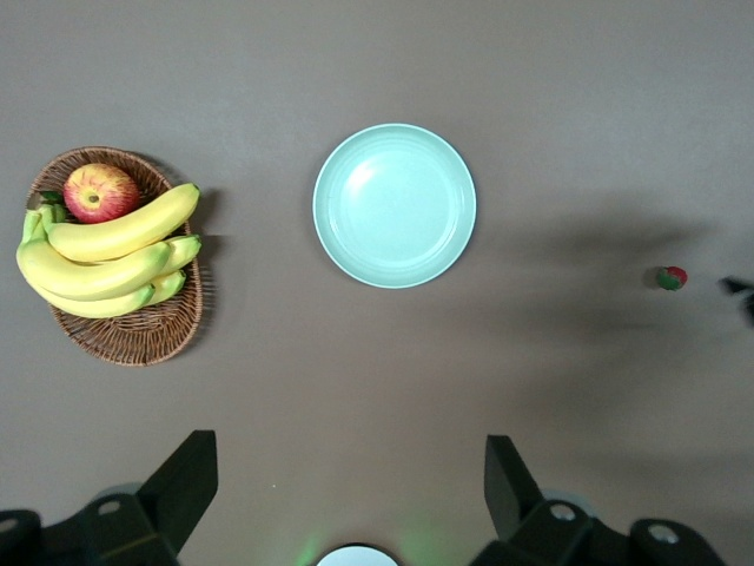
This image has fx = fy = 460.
**Question:** Set the gripper width for the plate at (394,189): how wide is it?
1) 0.132m
2) 0.089m
3) 0.198m
**Answer:** 3

**Question:** What is the depth value of the plate at (394,189)?
1) 0.376m
2) 0.567m
**Answer:** 2

**Question:** Which is further off, the red-yellow apple or the brown wicker basket?
1) the red-yellow apple
2) the brown wicker basket
**Answer:** 2

